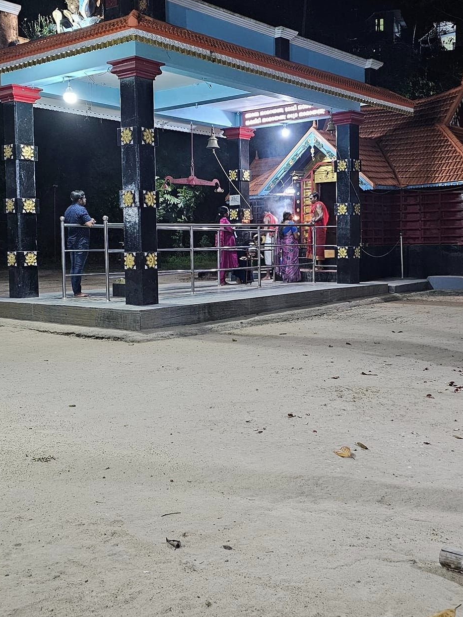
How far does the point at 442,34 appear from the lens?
3236 cm

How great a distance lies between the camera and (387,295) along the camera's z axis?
1457 cm

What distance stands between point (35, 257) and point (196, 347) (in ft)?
16.1

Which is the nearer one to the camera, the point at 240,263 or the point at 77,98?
the point at 77,98

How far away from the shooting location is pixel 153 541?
315cm

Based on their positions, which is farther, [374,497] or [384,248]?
[384,248]

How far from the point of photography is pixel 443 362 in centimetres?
723

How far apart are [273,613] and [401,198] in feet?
50.5

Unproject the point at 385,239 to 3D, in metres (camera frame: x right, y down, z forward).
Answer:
(3.88, -1.76, 16.80)

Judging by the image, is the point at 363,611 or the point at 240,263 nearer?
the point at 363,611

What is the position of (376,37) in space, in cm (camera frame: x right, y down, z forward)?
(1188, -2222, 5400)

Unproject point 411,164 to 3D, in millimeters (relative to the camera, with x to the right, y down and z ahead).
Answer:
(4517, -3625, 16623)

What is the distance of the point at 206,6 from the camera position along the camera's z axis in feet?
34.1

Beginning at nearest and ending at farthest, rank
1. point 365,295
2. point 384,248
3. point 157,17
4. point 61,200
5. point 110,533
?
point 110,533 → point 157,17 → point 365,295 → point 384,248 → point 61,200

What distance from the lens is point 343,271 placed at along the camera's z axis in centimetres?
1454

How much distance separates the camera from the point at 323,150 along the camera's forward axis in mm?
16374

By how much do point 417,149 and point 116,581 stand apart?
15.8 m

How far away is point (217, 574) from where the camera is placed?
9.34 feet

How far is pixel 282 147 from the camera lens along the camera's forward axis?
18.2 metres

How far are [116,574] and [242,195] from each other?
47.4 ft

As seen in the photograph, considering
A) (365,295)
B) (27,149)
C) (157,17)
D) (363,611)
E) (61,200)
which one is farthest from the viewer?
(61,200)

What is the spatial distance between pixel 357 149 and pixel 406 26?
47.0 meters

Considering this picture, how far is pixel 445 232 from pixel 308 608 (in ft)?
49.5
